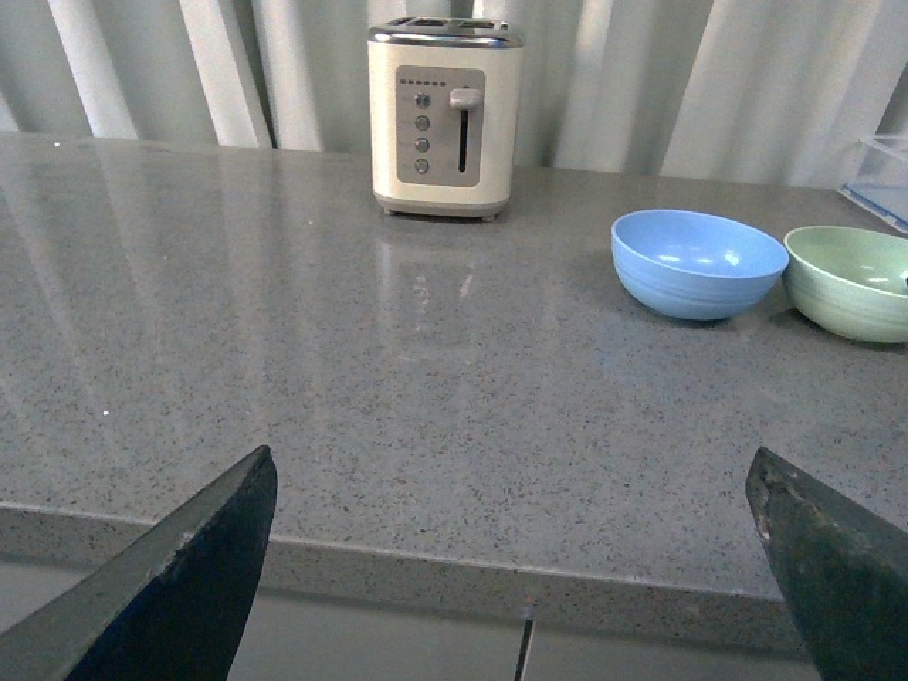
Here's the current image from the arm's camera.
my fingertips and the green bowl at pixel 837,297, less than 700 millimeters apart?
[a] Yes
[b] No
[a] Yes
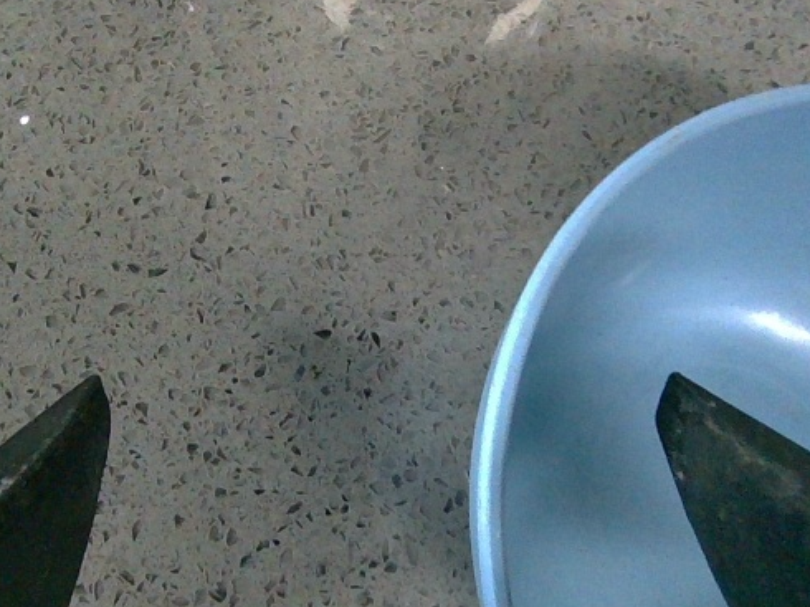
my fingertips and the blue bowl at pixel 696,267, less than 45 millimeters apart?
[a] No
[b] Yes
[a] No
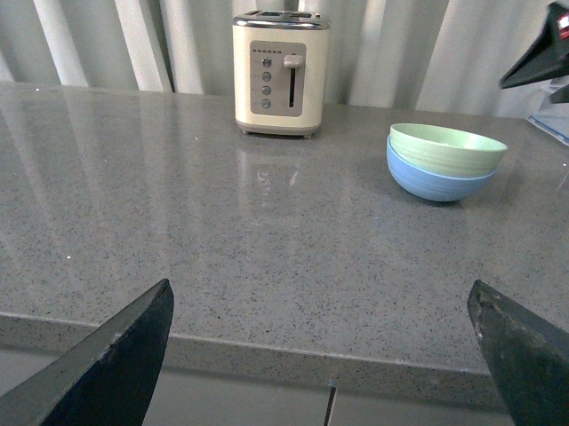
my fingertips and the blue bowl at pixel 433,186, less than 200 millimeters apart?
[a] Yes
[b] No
[b] No
